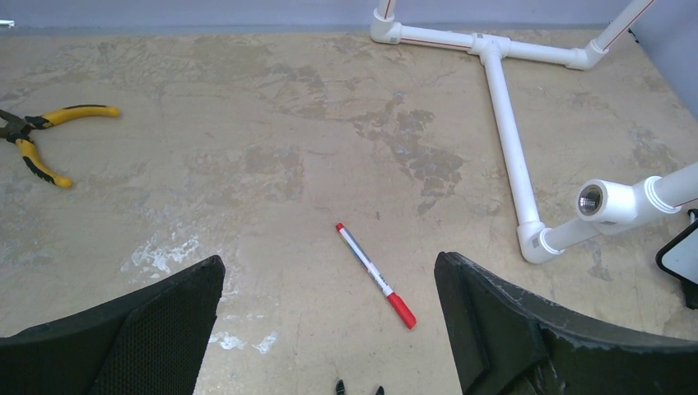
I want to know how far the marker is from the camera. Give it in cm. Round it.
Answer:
40 cm
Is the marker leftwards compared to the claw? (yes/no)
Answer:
no
